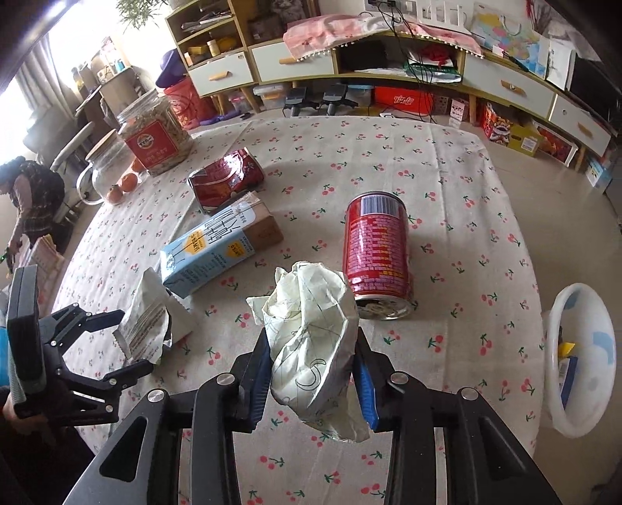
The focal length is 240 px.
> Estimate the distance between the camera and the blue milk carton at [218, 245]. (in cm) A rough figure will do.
19
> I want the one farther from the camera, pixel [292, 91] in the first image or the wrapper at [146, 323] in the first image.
pixel [292, 91] in the first image
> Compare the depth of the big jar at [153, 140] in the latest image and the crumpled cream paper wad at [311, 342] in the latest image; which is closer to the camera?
crumpled cream paper wad
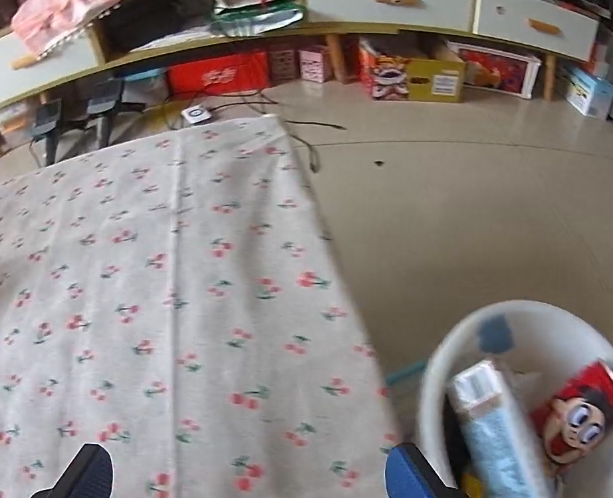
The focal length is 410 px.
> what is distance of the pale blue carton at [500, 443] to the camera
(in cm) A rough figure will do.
19
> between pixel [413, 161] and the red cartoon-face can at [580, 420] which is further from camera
pixel [413, 161]
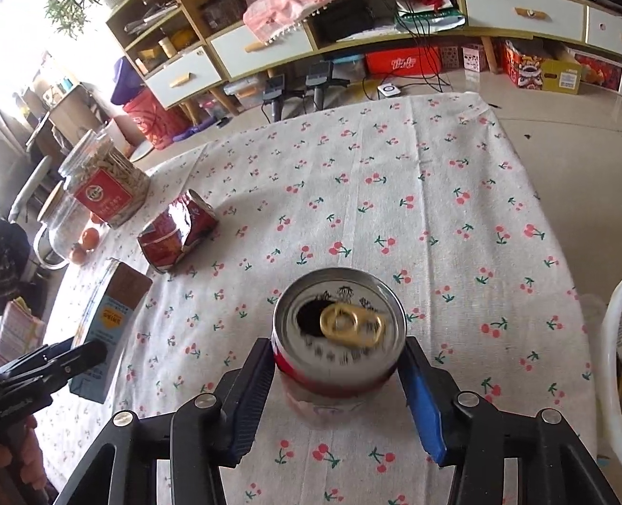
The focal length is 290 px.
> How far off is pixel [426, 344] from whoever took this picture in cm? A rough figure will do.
17
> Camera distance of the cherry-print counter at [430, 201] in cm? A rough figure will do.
22
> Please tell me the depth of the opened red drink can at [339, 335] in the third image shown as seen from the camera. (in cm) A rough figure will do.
9
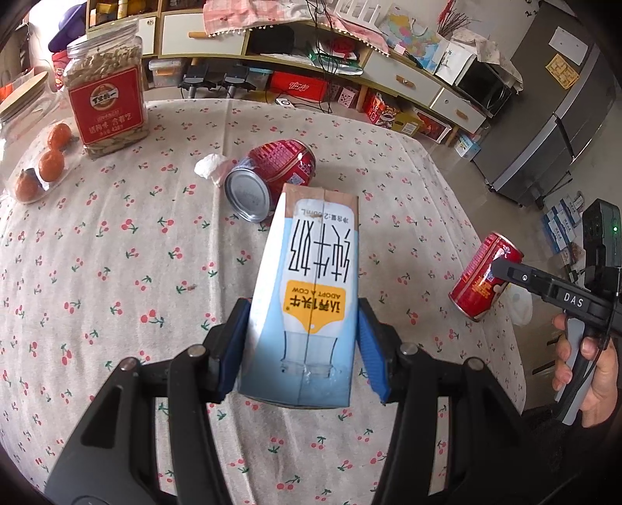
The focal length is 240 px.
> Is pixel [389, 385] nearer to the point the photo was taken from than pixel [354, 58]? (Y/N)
Y
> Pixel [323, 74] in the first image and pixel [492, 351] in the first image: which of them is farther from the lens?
pixel [323, 74] in the first image
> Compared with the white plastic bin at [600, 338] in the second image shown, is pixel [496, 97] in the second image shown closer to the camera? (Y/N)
N
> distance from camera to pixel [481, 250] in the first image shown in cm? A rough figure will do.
19
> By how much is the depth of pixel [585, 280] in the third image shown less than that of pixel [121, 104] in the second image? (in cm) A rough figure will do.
60
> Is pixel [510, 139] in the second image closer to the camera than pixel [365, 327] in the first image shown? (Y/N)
N
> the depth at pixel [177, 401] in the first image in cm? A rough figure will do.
7
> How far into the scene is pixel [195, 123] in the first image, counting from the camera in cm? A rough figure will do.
113
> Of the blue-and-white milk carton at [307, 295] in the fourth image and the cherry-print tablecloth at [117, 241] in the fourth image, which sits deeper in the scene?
cherry-print tablecloth
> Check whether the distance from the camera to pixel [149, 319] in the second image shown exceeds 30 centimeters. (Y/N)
N
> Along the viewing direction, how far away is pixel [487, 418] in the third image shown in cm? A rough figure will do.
6
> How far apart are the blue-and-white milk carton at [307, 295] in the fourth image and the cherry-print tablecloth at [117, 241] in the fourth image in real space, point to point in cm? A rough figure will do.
17
